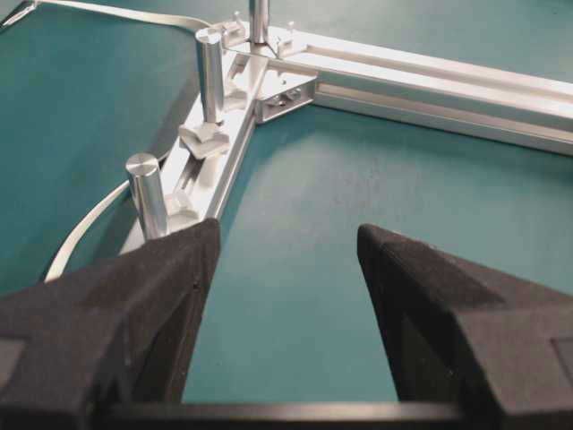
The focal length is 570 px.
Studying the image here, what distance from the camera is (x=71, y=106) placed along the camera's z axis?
333 mm

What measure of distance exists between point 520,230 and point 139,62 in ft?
0.810

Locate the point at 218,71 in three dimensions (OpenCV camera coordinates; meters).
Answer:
(-0.027, -0.066, 0.267)

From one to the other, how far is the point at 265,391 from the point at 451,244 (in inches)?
4.83

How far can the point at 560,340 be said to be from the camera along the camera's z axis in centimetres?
8.7

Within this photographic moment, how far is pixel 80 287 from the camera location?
0.108m

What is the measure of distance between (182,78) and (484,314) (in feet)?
0.969

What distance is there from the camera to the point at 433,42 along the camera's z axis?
0.392 m

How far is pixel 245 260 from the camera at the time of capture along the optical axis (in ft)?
0.914

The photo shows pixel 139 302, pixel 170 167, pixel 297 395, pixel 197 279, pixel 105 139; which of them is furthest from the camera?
pixel 105 139

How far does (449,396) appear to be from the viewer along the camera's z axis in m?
0.094

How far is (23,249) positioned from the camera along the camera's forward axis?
274mm

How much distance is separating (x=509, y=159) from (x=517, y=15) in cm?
15.0

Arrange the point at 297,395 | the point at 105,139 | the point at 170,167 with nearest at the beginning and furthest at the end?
1. the point at 297,395
2. the point at 170,167
3. the point at 105,139

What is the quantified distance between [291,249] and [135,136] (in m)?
0.113

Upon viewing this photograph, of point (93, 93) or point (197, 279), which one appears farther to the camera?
point (93, 93)

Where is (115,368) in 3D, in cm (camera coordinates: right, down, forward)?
(-2.6, 2.5, 9.2)

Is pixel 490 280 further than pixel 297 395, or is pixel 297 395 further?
pixel 297 395

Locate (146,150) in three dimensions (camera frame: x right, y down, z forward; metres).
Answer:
(-0.072, -0.034, 0.316)

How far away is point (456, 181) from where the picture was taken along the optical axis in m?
0.317

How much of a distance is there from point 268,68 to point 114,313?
250mm

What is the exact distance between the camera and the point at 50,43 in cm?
36.6
